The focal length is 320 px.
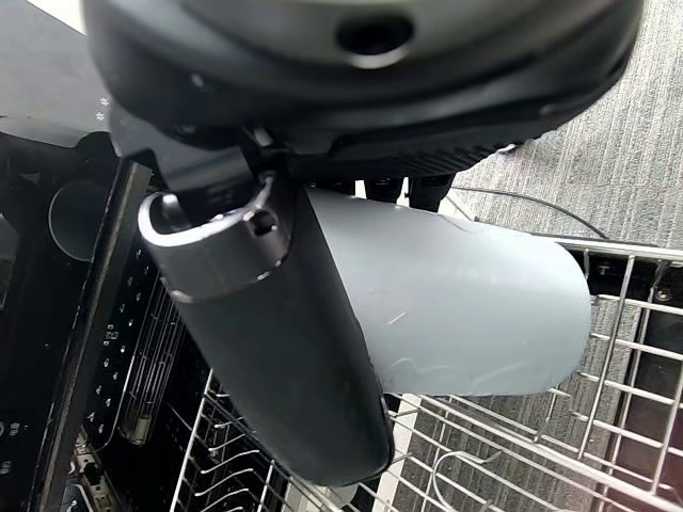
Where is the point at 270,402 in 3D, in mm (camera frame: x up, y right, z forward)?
(-32, -17, 75)

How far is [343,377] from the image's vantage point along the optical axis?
80 millimetres

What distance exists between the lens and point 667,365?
0.703ft

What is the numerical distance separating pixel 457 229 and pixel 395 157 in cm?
4.8

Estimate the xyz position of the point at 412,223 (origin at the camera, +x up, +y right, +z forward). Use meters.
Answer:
(0.014, 0.023, 0.102)

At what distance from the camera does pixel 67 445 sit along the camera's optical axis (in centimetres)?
24.3

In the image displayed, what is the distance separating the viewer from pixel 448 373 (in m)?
0.10

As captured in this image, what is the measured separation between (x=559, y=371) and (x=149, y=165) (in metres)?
0.14

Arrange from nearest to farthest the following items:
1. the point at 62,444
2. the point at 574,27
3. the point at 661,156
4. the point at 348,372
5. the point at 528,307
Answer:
the point at 574,27
the point at 348,372
the point at 528,307
the point at 62,444
the point at 661,156

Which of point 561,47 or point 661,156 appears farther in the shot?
point 661,156

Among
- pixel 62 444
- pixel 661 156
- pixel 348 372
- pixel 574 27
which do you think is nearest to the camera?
pixel 574 27

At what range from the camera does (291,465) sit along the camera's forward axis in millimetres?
87

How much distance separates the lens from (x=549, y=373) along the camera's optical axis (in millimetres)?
114

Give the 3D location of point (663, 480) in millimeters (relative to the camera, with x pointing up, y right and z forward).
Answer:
(-138, 208, 200)

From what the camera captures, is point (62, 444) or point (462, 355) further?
point (62, 444)

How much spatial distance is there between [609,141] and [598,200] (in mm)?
120

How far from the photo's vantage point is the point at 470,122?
0.172 ft

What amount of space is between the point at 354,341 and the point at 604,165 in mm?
787

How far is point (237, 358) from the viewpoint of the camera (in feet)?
0.23

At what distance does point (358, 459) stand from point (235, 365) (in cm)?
5.1

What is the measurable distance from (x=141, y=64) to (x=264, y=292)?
0.04 meters

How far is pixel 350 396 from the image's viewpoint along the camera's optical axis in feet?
0.27

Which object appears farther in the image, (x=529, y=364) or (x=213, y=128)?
(x=529, y=364)
